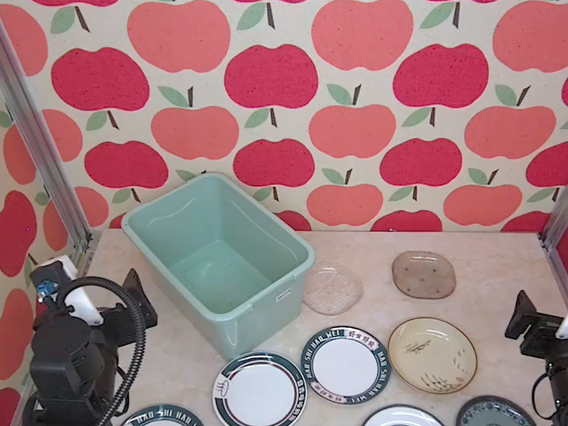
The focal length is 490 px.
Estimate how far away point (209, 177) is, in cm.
109.6
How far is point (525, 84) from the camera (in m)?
0.986
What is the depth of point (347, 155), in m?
1.103
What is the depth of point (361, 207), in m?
1.226
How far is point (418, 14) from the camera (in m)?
0.886
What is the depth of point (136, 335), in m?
0.631
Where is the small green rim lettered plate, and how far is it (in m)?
(342, 364), 1.012 m
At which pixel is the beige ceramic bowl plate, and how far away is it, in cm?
(428, 354), 101.4 cm
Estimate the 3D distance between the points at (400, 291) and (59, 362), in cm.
79.2
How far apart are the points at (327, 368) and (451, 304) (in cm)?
33.0
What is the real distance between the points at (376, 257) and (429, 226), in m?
0.176
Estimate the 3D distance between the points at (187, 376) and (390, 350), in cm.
41.3
